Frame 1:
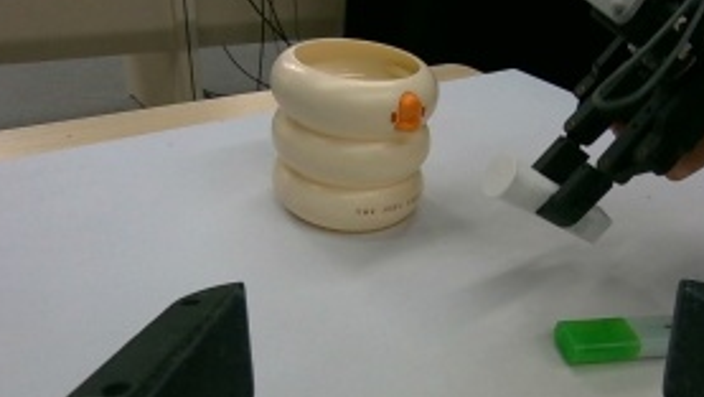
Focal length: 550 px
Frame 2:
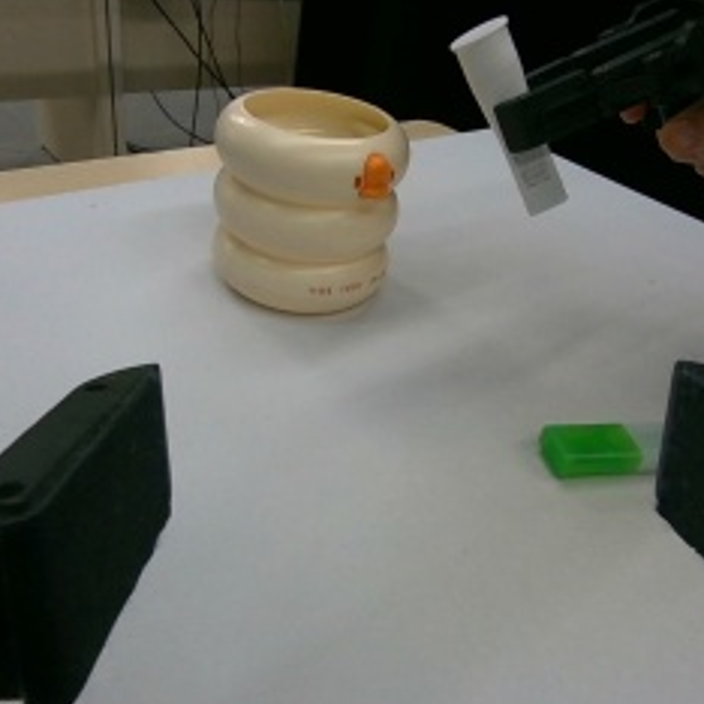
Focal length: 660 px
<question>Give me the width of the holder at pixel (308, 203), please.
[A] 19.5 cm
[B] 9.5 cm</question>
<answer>B</answer>
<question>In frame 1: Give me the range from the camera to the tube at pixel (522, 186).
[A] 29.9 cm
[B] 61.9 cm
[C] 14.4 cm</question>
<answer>A</answer>
